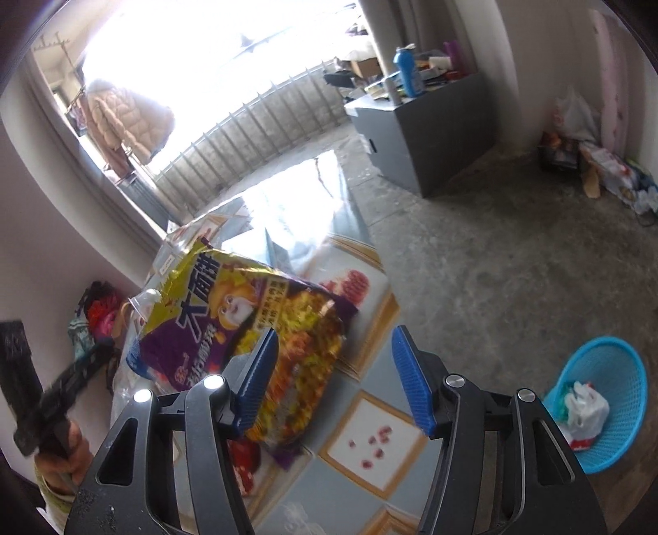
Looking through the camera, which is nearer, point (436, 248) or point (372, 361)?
point (372, 361)

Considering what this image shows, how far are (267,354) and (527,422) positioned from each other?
3.92 inches

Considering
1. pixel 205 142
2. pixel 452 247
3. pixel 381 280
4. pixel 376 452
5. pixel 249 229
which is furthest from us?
pixel 205 142

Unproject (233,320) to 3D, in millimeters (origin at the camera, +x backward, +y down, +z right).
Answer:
(-222, 45, -97)

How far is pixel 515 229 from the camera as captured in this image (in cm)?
68.0

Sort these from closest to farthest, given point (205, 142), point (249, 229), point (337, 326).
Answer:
point (337, 326) < point (249, 229) < point (205, 142)

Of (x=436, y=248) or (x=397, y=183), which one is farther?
(x=397, y=183)

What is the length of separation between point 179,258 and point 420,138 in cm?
83.8

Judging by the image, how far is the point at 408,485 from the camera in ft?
0.384

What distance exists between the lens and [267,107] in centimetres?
173.5

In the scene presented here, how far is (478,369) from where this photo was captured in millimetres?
523

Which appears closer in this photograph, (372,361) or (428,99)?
(372,361)

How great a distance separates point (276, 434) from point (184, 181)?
8.295ft

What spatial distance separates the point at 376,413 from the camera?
6.29 inches

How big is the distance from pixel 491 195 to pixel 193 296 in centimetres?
98.5

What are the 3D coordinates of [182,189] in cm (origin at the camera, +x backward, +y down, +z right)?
(-206.2, -80.9, -150.5)

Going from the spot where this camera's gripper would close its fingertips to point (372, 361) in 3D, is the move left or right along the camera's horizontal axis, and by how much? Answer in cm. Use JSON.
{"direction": "right", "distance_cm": 2.7}

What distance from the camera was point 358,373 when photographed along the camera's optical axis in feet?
0.605

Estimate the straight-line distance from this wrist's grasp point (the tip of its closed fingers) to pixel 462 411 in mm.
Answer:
78

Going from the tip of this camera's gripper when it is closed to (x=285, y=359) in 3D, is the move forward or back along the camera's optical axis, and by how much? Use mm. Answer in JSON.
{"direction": "forward", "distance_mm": 60}

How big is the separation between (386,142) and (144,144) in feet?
5.466

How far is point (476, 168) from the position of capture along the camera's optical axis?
921 millimetres

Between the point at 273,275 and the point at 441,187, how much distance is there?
0.937 m

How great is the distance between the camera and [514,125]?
78.9cm

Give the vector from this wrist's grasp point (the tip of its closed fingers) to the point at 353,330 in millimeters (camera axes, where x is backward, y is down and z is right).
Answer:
(-82, 13, 13)

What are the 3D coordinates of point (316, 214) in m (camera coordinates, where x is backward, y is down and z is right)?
(-0.340, -0.078, -0.028)

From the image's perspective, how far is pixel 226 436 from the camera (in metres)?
0.060
